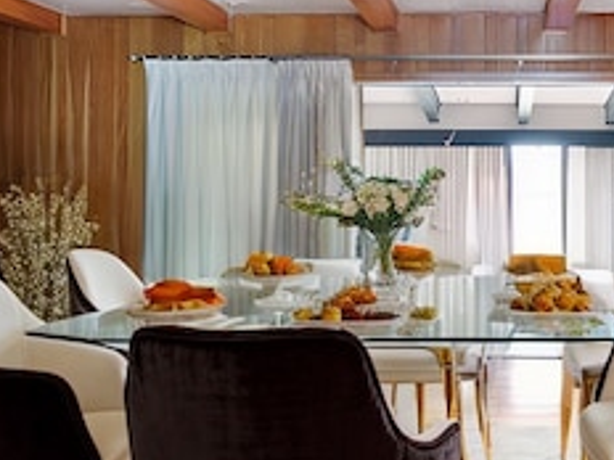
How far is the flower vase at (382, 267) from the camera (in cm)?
319.7
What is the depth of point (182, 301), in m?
2.801
